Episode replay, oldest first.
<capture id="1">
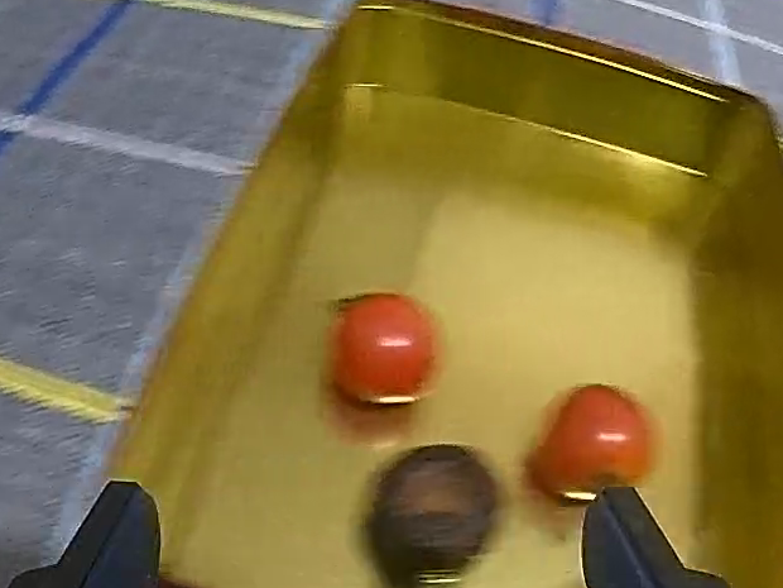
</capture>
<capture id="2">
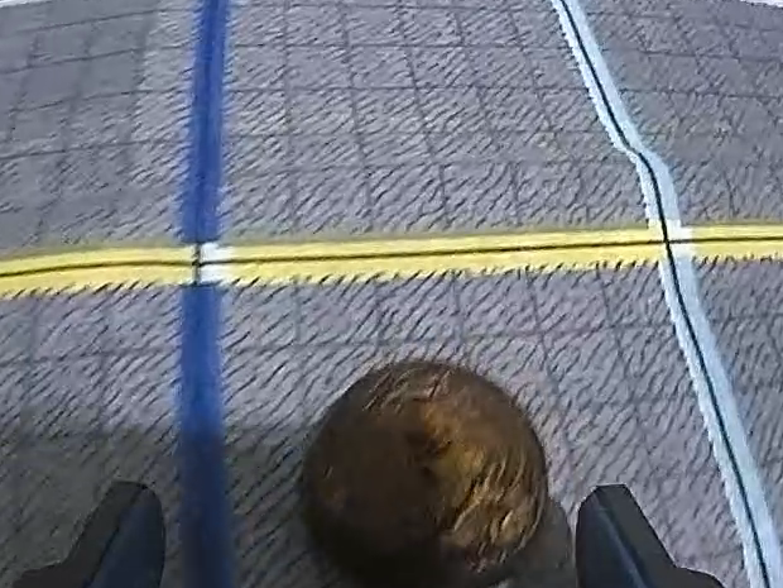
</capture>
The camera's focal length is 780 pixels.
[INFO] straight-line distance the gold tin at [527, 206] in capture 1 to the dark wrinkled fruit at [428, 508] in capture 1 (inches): 5.6
